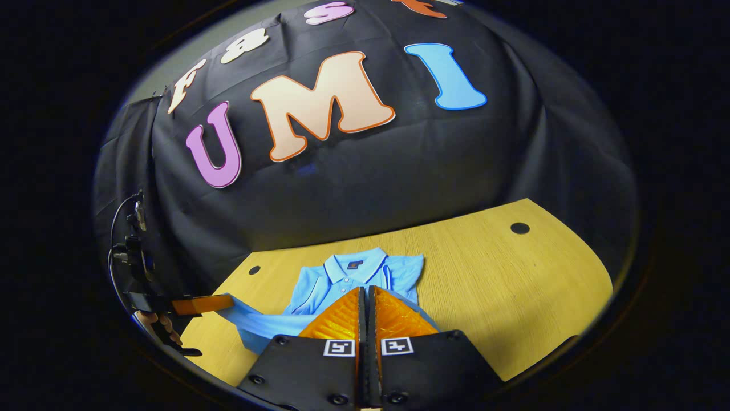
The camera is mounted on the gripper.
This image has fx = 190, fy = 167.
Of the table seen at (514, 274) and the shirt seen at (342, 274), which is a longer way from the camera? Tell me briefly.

The shirt.

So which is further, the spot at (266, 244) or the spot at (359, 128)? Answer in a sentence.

The spot at (266, 244) sits farther back.

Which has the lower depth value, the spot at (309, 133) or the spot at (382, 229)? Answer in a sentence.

The nearer one is the spot at (309, 133).

